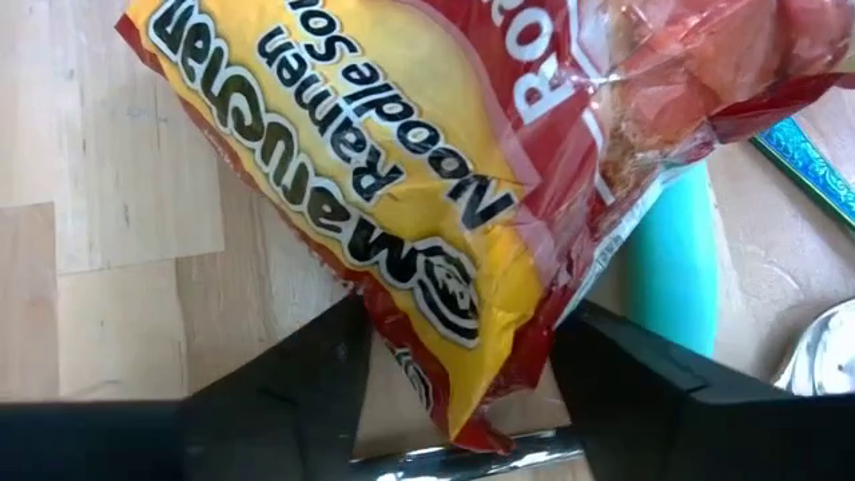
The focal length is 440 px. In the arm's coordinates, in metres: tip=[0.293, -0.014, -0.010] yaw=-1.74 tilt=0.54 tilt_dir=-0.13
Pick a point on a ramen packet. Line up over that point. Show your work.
Ramen packet: pixel (441, 174)
Spot straight below the gripper: (466, 315)
Offset right in the image ≈ -0.007 m
Offset up in the image ≈ 0.020 m
Image right, in the arm's axes = (cos(yaw), sin(yaw)) = (cos(-1.74), sin(-1.74)) = (-0.168, -0.986)
Image up, in the arm's axes = (-sin(yaw), cos(yaw)) = (0.986, -0.168)
Move = offset right * image right + offset up * image up = -0.007 * (-0.168, -0.986) + 0.020 * (0.986, -0.168) = (0.021, 0.004) m
Target = tip + move = (0.293, -0.014) + (0.021, 0.004) = (0.314, -0.010) m
Distance to move = sqrt(0.021^2 + 0.004^2) = 0.021 m
Lined up before the move (within 0.02 m)? 0.021 >= 0.02, so no
